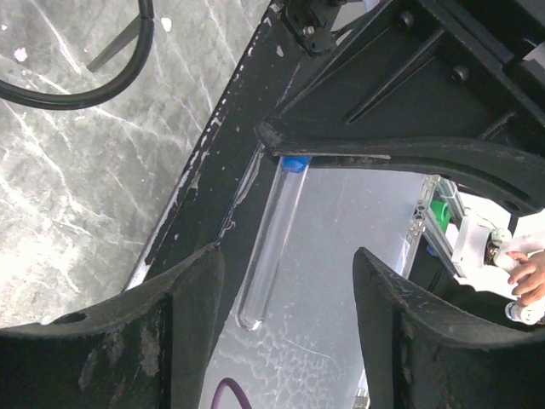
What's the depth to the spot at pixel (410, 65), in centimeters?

13.2 centimeters.

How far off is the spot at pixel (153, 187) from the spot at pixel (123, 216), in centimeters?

3.3 centimeters.

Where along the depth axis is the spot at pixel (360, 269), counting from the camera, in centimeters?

12.5 centimeters.

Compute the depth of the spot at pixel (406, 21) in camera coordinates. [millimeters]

135 millimeters.

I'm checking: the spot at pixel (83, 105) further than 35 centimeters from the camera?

Nope.

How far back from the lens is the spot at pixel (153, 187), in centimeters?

30.9 centimeters.

